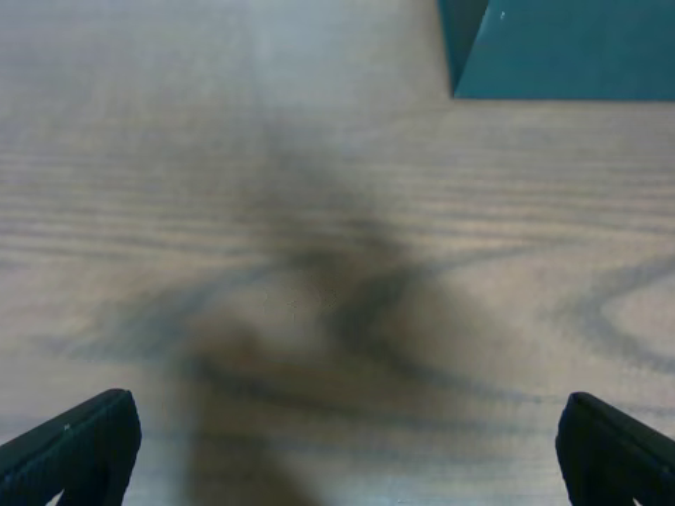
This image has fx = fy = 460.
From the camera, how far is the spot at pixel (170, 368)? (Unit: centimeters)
~19.3 centimeters

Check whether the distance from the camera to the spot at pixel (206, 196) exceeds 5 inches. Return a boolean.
true

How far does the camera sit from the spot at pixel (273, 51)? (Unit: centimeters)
~26.4 centimeters

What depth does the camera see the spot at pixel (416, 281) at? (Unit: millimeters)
~213 millimeters

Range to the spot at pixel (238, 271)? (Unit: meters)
~0.211 meters

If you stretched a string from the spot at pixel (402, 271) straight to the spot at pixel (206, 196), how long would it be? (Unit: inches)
~4.0 inches

